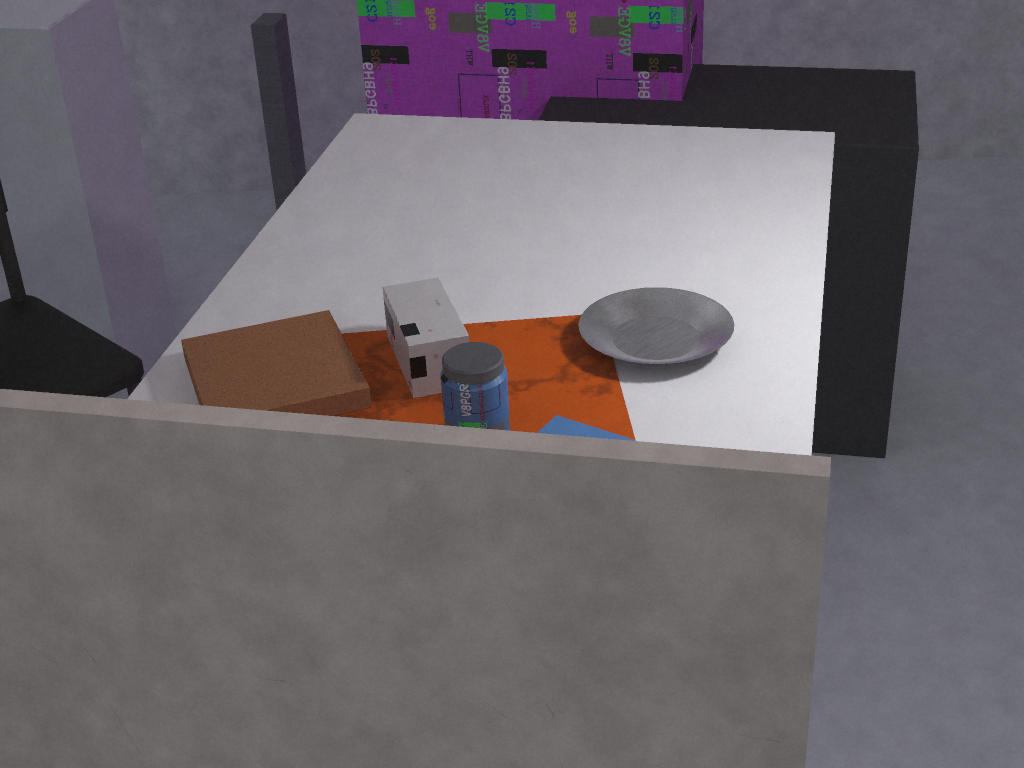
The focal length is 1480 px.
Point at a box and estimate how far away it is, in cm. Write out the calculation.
Position in the image: (278, 368)
Opposite edges: (195, 390), (353, 358)
Span in the image = √((353 - 195)² + (390 - 358)²) = 161 px
Real span ≈ 17.2 cm
Depth = focal length × real span / span in the image = 1480 × 17.2 / 161 = 158.1 cm
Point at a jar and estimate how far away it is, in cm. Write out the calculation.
Position in the image: (475, 387)
Opposite edges: (441, 388), (507, 385)
Span in the image = √((507 - 441)² + (388 - 385)²) = 66 px
Real span ≈ 6.5 cm
Depth = focal length × real span / span in the image = 1480 × 6.5 / 66 = 145.8 cm
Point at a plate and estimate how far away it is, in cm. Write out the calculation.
Position in the image: (656, 325)
Opposite edges: (579, 325), (733, 325)
Span in the image = 733 - 579 = 154 px
Real span ≈ 17.1 cm
Depth = focal length × real span / span in the image = 1480 × 17.1 / 154 = 164.3 cm
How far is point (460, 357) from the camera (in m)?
1.456
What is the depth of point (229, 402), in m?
1.540
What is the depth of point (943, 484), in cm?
295.4
